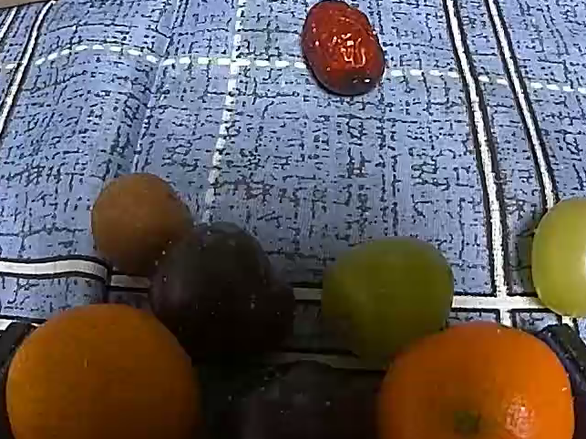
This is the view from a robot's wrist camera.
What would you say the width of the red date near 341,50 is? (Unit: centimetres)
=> Approximately 2.0 cm.
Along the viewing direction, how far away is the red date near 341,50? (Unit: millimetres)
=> Approximately 145 mm.
